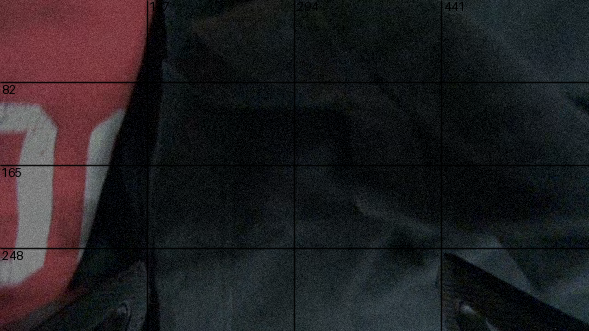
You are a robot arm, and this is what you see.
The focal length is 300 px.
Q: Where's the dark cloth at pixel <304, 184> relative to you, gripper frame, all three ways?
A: right 0.4 centimetres; up 2.6 centimetres; forward 1.0 centimetres
